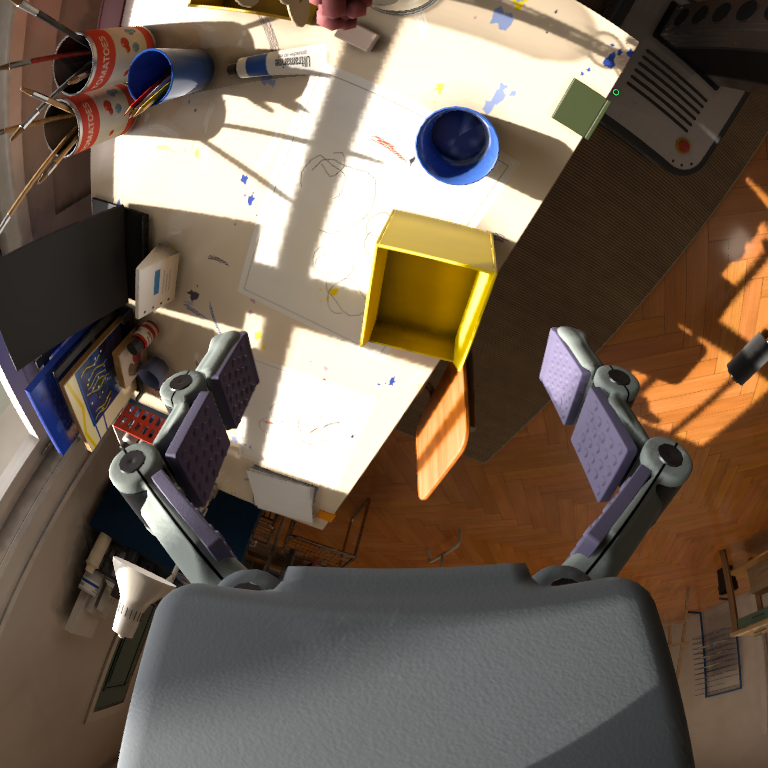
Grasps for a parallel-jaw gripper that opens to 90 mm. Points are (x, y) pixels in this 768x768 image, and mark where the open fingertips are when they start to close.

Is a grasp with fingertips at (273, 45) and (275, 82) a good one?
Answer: Yes

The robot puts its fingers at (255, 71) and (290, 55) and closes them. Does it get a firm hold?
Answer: No

